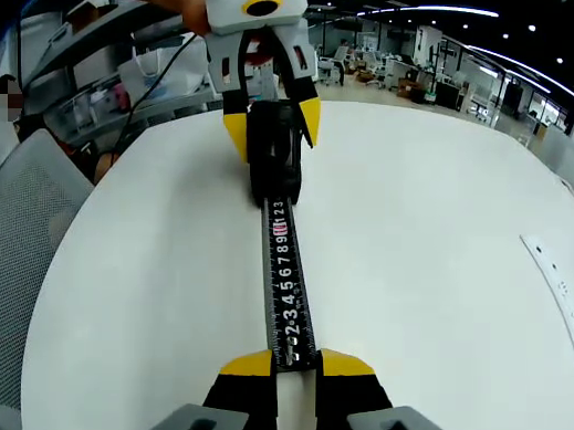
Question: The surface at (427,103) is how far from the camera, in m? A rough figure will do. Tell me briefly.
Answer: That's 3.54m.

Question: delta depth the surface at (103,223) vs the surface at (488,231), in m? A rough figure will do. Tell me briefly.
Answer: 0.03m.

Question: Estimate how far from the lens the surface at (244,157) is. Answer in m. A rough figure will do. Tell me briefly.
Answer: Its depth is about 0.21m.

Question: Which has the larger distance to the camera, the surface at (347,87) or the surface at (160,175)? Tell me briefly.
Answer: The surface at (347,87) lies farther out.

